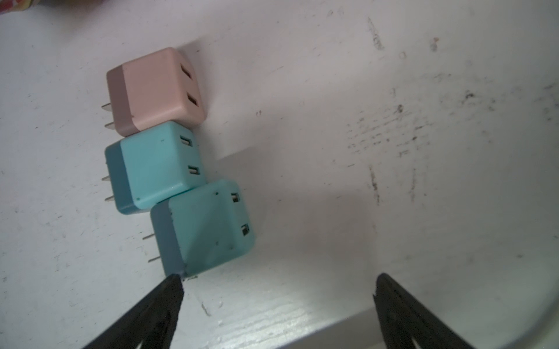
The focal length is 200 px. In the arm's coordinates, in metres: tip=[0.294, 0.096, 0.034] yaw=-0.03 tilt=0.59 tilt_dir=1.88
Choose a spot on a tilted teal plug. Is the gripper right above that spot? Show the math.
Tilted teal plug: pixel (205, 226)
Spot straight below the gripper: (285, 263)
Offset right in the image ≈ -0.037 m
Offset up in the image ≈ 0.024 m
Image right, in the arm's axes = (cos(yaw), sin(yaw)) = (cos(-0.03), sin(-0.03)) = (1.000, -0.030)
Image up, in the arm's axes = (-sin(yaw), cos(yaw)) = (0.030, 1.000)
Move = offset right × image right + offset up × image up = -0.037 × (1.000, -0.030) + 0.024 × (0.030, 1.000) = (-0.036, 0.025) m
New position = tip + move = (0.294, 0.096) + (-0.036, 0.025) = (0.258, 0.121) m
Distance to move = √((-0.036)² + 0.025²) = 0.044 m
Lined up (within 0.02 m)? 0.044 ≥ 0.02, so no
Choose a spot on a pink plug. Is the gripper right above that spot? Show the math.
Pink plug: pixel (157, 90)
Spot straight below the gripper: (285, 263)
Offset right in the image ≈ -0.068 m
Offset up in the image ≈ 0.095 m
Image right, in the arm's axes = (cos(yaw), sin(yaw)) = (cos(-0.03), sin(-0.03)) = (1.000, -0.030)
Image up, in the arm's axes = (-sin(yaw), cos(yaw)) = (0.030, 1.000)
Move = offset right × image right + offset up × image up = -0.068 × (1.000, -0.030) + 0.095 × (0.030, 1.000) = (-0.065, 0.097) m
New position = tip + move = (0.294, 0.096) + (-0.065, 0.097) = (0.229, 0.193) m
Distance to move = √((-0.065)² + 0.097²) = 0.117 m
Lined up (within 0.02 m)? 0.117 ≥ 0.02, so no
